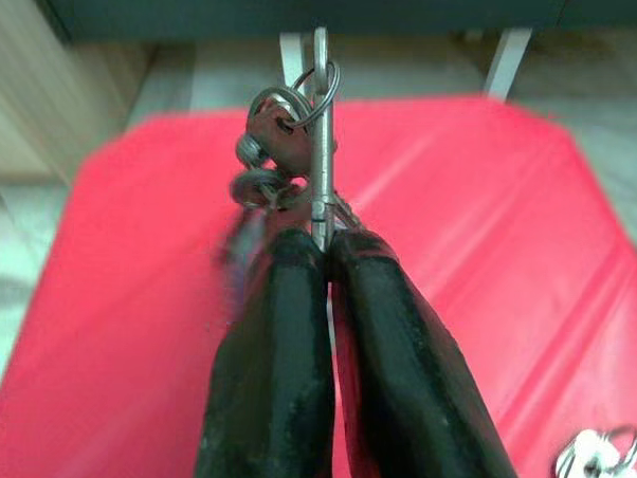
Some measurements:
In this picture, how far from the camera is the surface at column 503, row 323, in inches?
It's 6.5in away.
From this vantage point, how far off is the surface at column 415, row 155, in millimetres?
Its depth is about 220mm.
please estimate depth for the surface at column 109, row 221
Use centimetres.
I'd say 20.2cm.
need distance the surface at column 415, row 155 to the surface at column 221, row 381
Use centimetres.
That's roughly 18.1cm.
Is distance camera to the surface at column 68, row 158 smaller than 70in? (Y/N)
Y.
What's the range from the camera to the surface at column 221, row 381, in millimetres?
Somewhere near 62mm.
